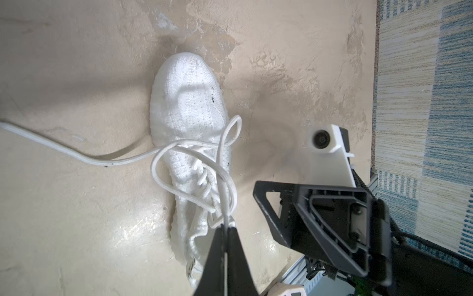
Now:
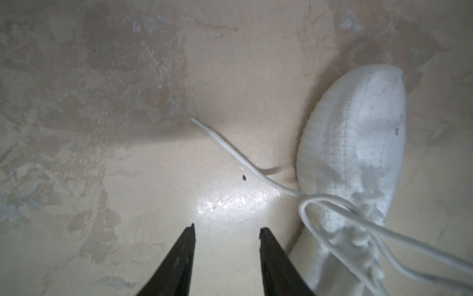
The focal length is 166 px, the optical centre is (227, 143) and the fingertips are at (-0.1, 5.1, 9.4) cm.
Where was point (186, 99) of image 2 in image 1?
[1, 98]
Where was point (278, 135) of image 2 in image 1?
[129, 119]
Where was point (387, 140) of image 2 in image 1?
[208, 106]
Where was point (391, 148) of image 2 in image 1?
[213, 111]
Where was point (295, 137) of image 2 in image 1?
[146, 116]
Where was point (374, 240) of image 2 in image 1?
[210, 174]
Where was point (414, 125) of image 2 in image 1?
[238, 95]
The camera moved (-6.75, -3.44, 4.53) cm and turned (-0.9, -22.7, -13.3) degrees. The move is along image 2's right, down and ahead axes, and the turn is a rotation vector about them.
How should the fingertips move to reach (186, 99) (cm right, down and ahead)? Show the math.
In image 1: (1, 98)
Lens distortion: small
With the camera's turn undone = (1, 98) rotated by (0.9, 22.7, 13.3) degrees = (137, 80)
Parallax in x = 137 − 186 = -49 px
Pixels from centre = 137 − 227 = -90 px
Depth = (focal length × move right − pixels from centre × move ahead) ÷ parallax = (166 × (-6.75) − (-90) × 4.53) ÷ (-49) = (-1120.5 − (-407.7)) ÷ (-49) = -712.8 ÷ (-49) = 14.5 cm
Right of the camera ≈ -3.5 cm
Down from the camera ≈ -3.5 cm
Offset = (right, down, depth) − fingertips = (-3.5, -3.5, 14.5) − (-0.1, 5.1, 9.4) = (-3.4, -8.6, 5.1) cm
Between the fingers? no
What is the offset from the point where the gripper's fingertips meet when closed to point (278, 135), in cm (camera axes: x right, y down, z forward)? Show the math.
In image 1: (129, 119)
Lens distortion: small
With the camera's turn undone = (129, 119) rotated by (0.9, 22.7, 13.3) degrees = (211, 107)
Parallax in x = 211 − 278 = -67 px
Pixels from centre = 211 − 227 = -16 px
Depth = (focal length × move right − pixels from centre × move ahead) ÷ parallax = (166 × (-6.75) − (-16) × 4.53) ÷ (-67) = (-1120.5 − (-72.48)) ÷ (-67) = -1048.02 ÷ (-67) = 15.6 cm
Right of the camera = (x − centre x) × depth ÷ focal length = (278 − 227) × 15.6 ÷ 166 = 4.8 cm
Down from the camera = (y − centre y) × depth ÷ focal length = (135 − 143) × 15.6 ÷ 166 = -0.8 cm
Offset = (right, down, depth) − fingertips = (4.8, -0.8, 15.6) − (-0.1, 5.1, 9.4) = (4.9, -5.9, 6.2) cm
Between the fingers? no
